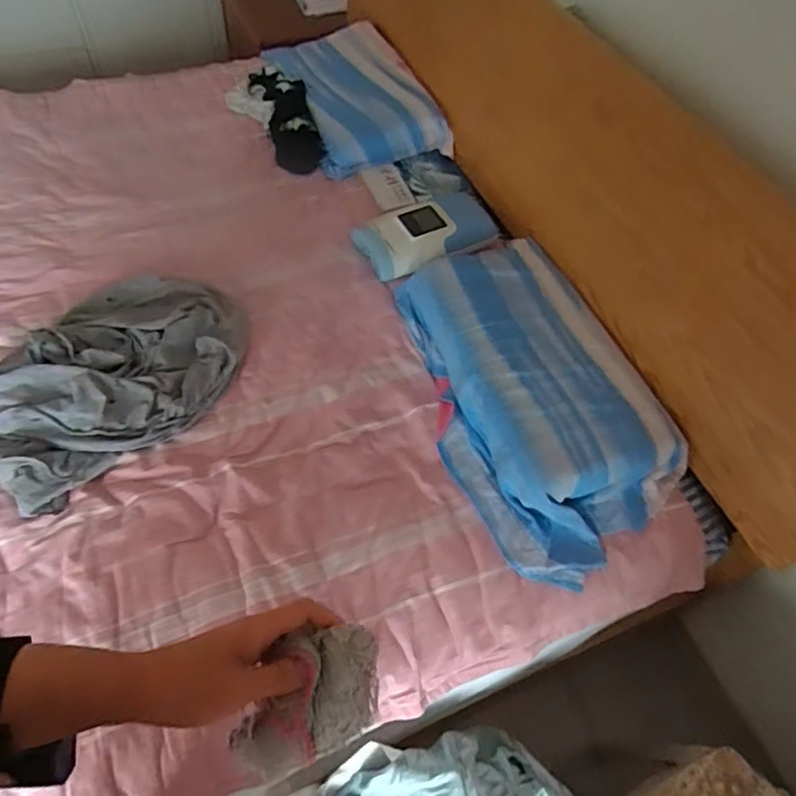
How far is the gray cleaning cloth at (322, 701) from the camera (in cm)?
40.9
